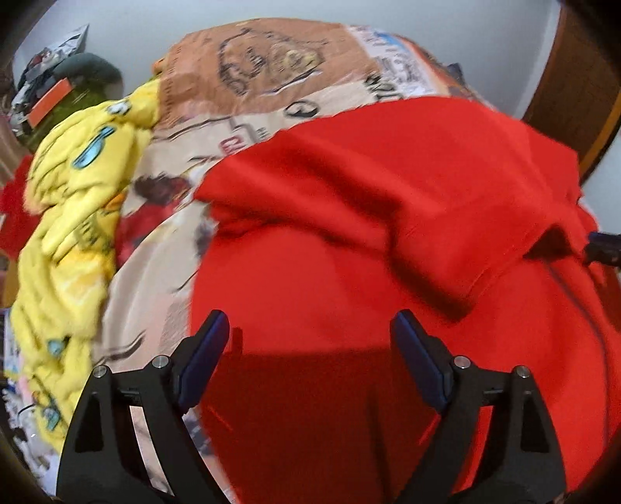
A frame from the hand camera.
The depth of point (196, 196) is 7.9 inches.
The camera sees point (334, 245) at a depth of 6.0 inches.
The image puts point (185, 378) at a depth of 2.5 inches.
